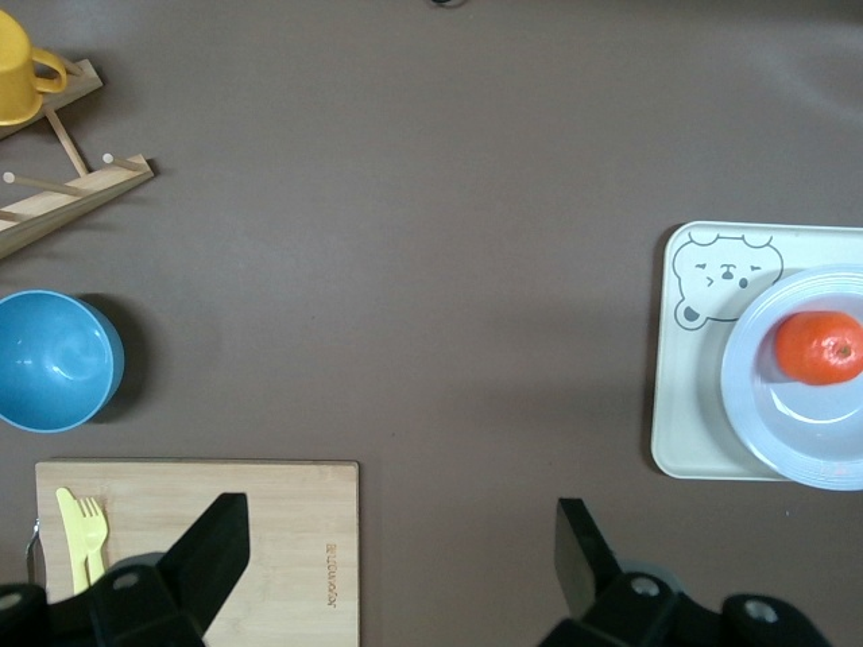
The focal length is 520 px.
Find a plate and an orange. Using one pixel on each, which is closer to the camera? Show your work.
Plate: at (801, 427), depth ≈ 54.6 cm
Orange: at (819, 344), depth ≈ 49.4 cm
Depths: 49.4 < 54.6
Answer: orange
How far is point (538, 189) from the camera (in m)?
0.529
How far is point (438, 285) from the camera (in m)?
0.535
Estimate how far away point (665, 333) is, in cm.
53.9
